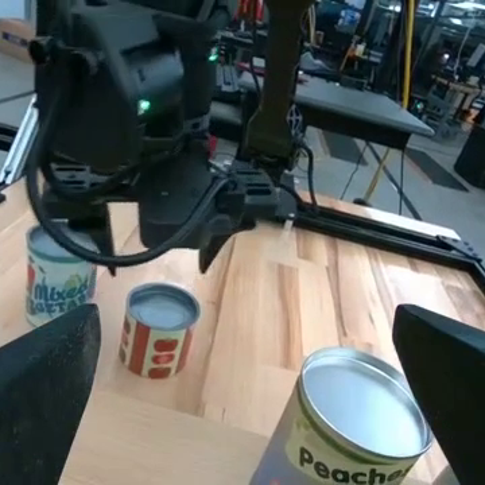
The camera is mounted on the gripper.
### What's the minimum gripper opening that fits around the carrot-label can at x=163, y=309?
57 millimetres

### For this image, determine the depth of the carrot-label can at x=163, y=309.
384 millimetres

### Could you tell me how long the carrot-label can at x=163, y=309 is in the real world?
83 millimetres

